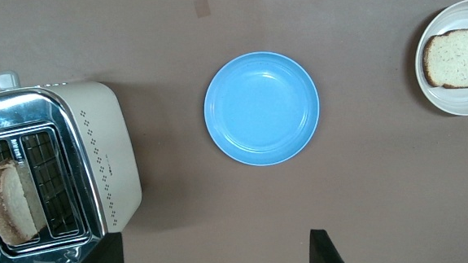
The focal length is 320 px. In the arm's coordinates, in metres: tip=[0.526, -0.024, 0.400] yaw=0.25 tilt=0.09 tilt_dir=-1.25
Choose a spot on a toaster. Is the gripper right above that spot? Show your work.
Toaster: at (63, 131)
Spot straight below the gripper: (231, 114)
Error right in the picture ≈ -0.203 m
Error up in the picture ≈ 0.012 m (as if seen from straight overhead; perspective puts the point's pixel below the landing spot)
Picture right, in the arm's axes = (cos(yaw), sin(yaw)) = (cos(0.25), sin(0.25)) = (0.969, 0.247)
Picture up, in the arm's axes = (-sin(yaw), cos(yaw)) = (-0.247, 0.969)
Move = error right * picture right + error up * picture up = -0.203 * (0.969, 0.247) + 0.012 * (-0.247, 0.969) = (-0.200, -0.039) m
Goal = tip + move = (0.526, -0.024) + (-0.200, -0.039) = (0.326, -0.063) m
Distance to move = sqrt((-0.200)^2 + (-0.039)^2) = 0.204 m
Lined up (within 0.02 m)? 0.204 >= 0.02, so no
